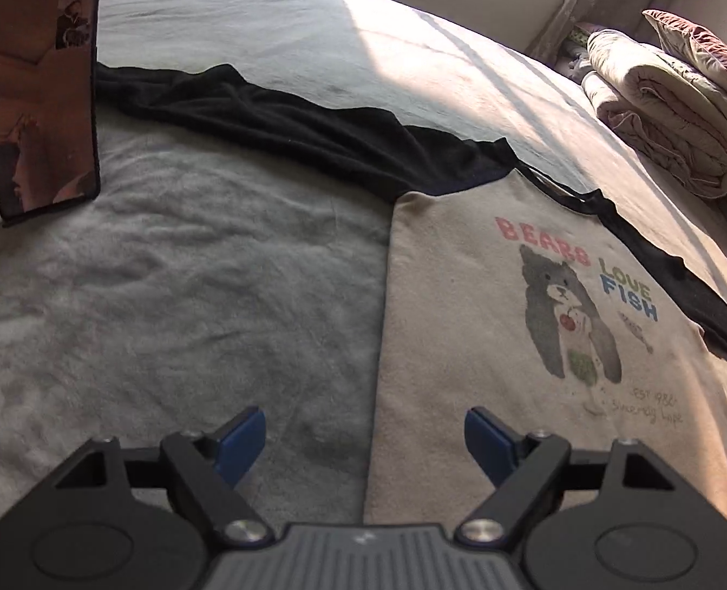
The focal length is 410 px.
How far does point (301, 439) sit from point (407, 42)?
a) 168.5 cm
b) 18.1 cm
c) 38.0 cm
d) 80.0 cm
d
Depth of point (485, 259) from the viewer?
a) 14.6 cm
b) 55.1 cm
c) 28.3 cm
c
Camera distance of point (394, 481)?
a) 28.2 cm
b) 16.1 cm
b
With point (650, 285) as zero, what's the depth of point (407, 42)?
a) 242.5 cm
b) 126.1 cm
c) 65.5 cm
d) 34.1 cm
d
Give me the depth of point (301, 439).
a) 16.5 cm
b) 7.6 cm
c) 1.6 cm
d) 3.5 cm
a
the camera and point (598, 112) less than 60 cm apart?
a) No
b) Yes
a
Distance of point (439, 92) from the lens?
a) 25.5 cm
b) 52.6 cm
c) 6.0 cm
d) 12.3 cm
b
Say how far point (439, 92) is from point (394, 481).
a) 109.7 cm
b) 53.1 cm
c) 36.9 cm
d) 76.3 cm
b
